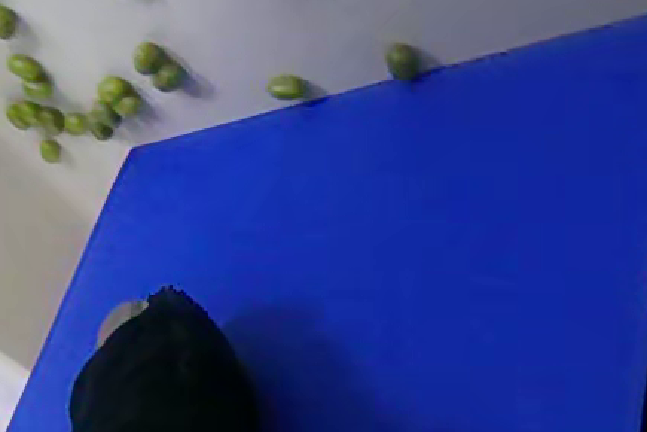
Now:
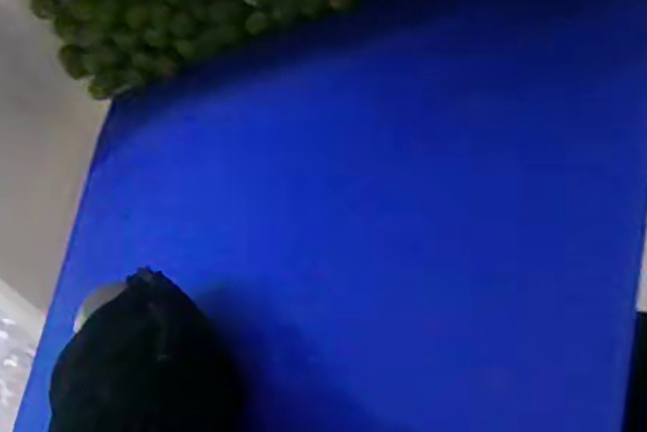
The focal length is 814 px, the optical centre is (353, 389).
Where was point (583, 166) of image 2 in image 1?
moved
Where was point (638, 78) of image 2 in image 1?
moved
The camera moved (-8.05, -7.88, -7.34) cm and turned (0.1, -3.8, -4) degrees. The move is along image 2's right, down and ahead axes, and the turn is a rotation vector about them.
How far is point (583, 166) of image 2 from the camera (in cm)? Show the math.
Same point in image 1: it moved, so can't triangulate
Estimated depth ≈ 8.7 cm
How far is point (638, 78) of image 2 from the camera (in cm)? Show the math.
Same point in image 1: it moved, so can't triangulate
Estimated depth ≈ 8.6 cm
